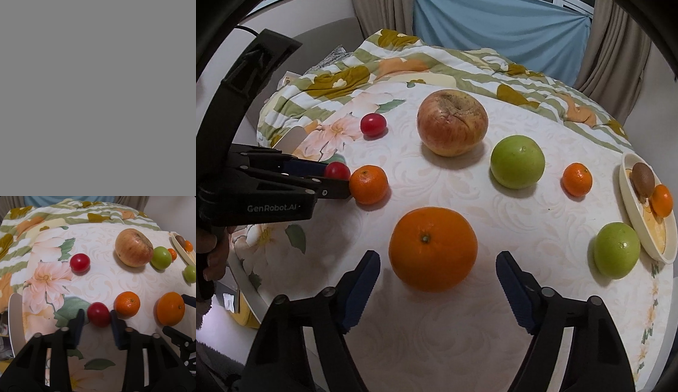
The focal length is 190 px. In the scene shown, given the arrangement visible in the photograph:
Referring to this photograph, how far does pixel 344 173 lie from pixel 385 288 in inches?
4.35

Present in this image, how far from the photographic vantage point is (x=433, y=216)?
115 millimetres

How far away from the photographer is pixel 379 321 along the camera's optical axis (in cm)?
11.2

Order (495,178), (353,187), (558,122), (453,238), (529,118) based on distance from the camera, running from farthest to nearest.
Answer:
(558,122), (529,118), (495,178), (353,187), (453,238)

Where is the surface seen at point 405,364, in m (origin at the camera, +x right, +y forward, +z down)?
(-0.023, 0.093, 0.123)

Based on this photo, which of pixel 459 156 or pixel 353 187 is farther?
pixel 459 156

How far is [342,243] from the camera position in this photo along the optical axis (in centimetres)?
14.6

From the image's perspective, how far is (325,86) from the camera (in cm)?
66.2

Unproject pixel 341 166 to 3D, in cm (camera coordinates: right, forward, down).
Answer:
(-9.2, 16.3, -3.0)

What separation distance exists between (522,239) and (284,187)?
182mm

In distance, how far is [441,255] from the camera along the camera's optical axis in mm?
100

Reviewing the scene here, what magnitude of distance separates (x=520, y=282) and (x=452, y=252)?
1.64 inches

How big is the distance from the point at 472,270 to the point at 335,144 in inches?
8.86

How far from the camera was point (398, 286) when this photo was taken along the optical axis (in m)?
0.128

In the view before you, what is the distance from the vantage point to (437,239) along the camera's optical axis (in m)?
0.104

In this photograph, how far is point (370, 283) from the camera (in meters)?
0.091

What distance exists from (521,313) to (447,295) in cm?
6.9

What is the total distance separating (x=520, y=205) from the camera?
6.49 inches

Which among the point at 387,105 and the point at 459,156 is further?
the point at 387,105

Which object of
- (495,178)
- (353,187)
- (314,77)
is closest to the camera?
(353,187)

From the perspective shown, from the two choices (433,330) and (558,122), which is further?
(558,122)

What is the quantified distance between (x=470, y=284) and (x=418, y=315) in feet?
0.151

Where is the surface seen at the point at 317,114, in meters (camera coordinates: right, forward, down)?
(-0.497, 0.605, -0.350)
